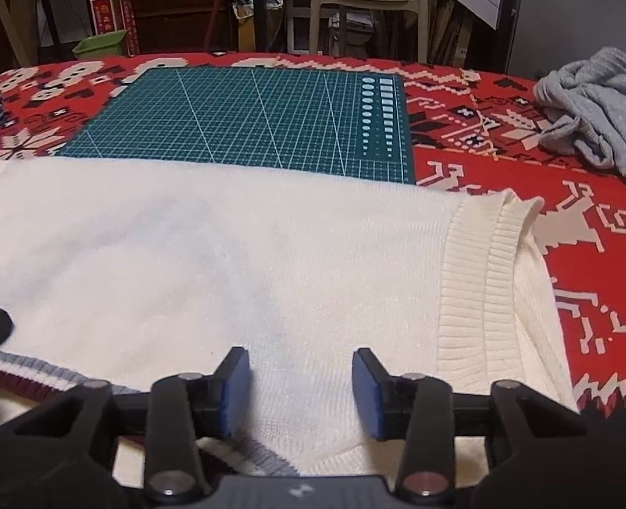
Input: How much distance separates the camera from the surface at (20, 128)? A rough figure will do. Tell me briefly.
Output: It's about 38 cm away.
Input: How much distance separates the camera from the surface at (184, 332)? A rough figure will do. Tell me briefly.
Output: It's about 19 cm away.
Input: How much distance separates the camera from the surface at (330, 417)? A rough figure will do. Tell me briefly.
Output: It's about 16 cm away.
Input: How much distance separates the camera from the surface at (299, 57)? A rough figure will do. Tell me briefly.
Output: It's about 49 cm away.
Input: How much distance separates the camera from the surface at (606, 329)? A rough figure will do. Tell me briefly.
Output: It's about 20 cm away.
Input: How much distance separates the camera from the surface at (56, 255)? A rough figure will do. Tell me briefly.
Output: It's about 22 cm away.
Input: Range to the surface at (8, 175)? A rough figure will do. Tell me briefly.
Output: It's roughly 27 cm from the lens.
